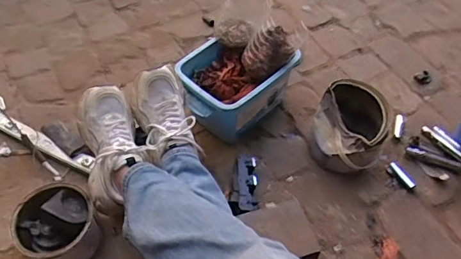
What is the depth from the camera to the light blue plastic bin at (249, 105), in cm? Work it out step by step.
Edges: (174, 65), (298, 64)
Actual span parallel to the image plane ≈ 28.7 cm
Span in the image = √((298 - 174)² + (65 - 64)²) = 124 px
Focal length ≈ 440 px
Distance from the camera = focal length × actual span / span in the image = 440 × 28.7 / 124 = 101.8 cm
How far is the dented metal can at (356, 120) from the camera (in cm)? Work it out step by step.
Edges: (350, 78), (350, 172)
Actual span parallel to the image plane ≈ 20.5 cm
Span in the image = 172 - 78 = 94 px
Distance from the camera = focal length × actual span / span in the image = 440 × 20.5 / 94 = 96.0 cm
